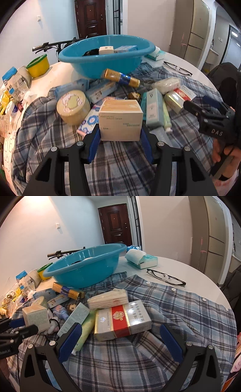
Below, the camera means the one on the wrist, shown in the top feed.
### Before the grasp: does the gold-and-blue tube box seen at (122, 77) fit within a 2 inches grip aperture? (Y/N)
Y

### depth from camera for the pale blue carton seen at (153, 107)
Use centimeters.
17.2 centimeters

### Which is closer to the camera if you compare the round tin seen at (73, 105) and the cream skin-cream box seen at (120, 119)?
the cream skin-cream box

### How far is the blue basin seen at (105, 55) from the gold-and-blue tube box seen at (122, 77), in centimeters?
6.0 centimeters

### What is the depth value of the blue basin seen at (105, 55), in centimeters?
17.1 centimeters

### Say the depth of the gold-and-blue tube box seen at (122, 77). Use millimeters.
196 millimeters

